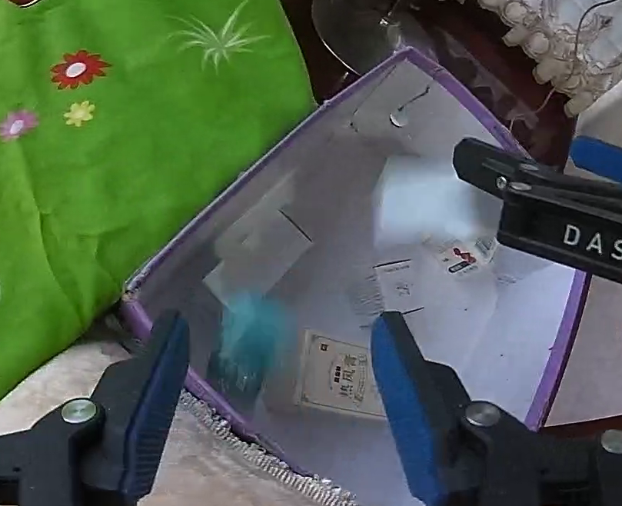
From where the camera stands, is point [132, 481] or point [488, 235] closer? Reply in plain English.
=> Point [132, 481] is closest.
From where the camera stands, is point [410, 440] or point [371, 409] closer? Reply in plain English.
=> Point [410, 440] is closest.
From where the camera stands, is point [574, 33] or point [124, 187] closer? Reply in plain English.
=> Point [124, 187] is closest.
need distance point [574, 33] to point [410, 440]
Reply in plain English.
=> Estimated: 65 inches.
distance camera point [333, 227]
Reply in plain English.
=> It's about 14 inches away.
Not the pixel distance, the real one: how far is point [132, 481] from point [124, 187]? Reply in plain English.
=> Best guess: 7 inches.
